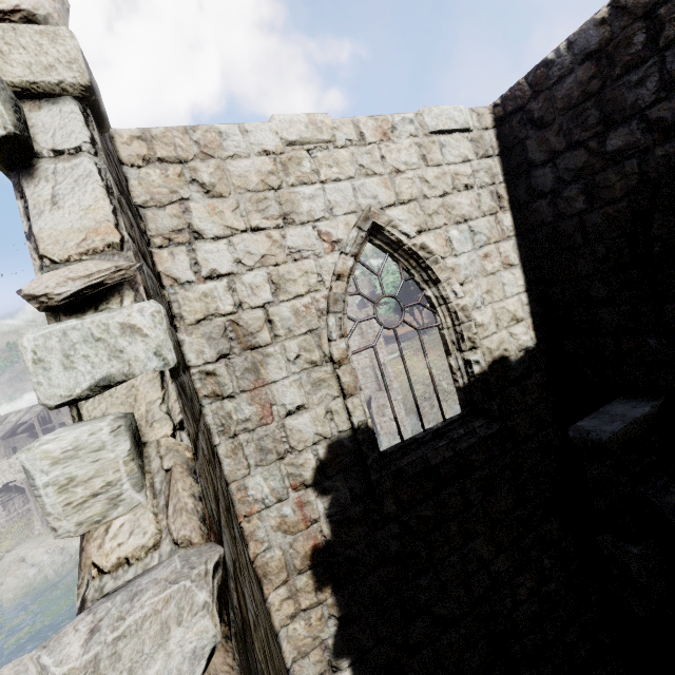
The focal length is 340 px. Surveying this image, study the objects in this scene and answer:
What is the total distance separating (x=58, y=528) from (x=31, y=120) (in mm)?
2043

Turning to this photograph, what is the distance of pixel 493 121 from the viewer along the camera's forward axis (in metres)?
5.14

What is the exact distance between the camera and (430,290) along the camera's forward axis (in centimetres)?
473

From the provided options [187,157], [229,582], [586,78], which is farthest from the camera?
[586,78]

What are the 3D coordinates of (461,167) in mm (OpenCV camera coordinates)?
(1789, -2458, 4871)

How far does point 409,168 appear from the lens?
4543 mm

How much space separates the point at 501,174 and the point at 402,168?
70.0 inches

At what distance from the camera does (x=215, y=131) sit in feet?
12.0

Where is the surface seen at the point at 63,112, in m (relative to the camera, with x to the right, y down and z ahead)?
(-1.51, -1.24, 1.86)

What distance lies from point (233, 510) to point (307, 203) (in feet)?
11.1

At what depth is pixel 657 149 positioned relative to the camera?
11.9 feet

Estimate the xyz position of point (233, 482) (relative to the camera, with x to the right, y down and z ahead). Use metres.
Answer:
(-1.07, 1.50, 3.49)

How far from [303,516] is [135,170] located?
400 cm

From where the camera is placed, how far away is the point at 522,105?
186 inches

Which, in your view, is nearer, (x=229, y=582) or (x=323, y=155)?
(x=229, y=582)

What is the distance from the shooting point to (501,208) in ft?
16.8

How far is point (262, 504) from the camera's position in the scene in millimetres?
3580

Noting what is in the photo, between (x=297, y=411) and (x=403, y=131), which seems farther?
(x=403, y=131)

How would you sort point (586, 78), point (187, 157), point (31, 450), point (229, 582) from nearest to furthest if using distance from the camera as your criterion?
point (31, 450), point (229, 582), point (187, 157), point (586, 78)

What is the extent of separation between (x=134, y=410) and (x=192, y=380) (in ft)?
6.05

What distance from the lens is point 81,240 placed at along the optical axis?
1716 millimetres

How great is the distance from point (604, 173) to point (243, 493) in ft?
18.4

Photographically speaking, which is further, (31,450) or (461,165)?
(461,165)
